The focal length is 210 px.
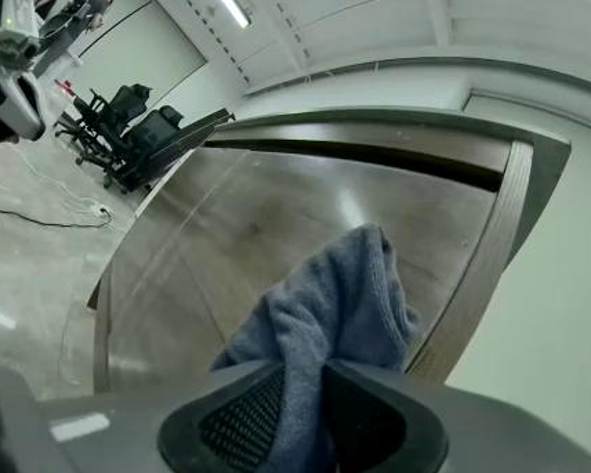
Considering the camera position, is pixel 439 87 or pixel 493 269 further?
pixel 439 87

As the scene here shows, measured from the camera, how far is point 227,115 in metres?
2.628

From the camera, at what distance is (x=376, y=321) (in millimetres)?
97

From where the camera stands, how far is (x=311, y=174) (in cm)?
21.4

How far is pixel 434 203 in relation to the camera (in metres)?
0.123

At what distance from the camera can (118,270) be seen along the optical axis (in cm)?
44.7

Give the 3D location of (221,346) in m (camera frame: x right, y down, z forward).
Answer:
(-0.059, 0.084, 0.145)

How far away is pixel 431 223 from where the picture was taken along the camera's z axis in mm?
117

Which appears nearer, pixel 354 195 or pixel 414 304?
pixel 414 304

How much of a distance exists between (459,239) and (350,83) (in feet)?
7.578

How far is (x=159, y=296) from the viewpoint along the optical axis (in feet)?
0.807

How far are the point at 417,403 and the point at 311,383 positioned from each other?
0.055m

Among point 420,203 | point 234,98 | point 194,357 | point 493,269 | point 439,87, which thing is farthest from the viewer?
point 234,98

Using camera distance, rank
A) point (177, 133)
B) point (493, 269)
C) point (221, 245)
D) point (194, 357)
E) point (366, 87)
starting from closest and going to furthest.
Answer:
point (493, 269), point (194, 357), point (221, 245), point (366, 87), point (177, 133)

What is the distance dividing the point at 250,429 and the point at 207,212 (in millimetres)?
285

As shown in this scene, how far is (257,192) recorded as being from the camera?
0.251 meters

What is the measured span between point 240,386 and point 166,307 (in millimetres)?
203

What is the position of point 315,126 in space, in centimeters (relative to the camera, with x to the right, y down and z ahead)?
(2.7, -15.5, 27.8)

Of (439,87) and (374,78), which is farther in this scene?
(374,78)

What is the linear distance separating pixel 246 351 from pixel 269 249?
0.291 feet

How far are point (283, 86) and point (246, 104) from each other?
0.795 metres

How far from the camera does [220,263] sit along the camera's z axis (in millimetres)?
208

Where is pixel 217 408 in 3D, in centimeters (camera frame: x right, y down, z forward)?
(-2.8, 5.7, 5.4)
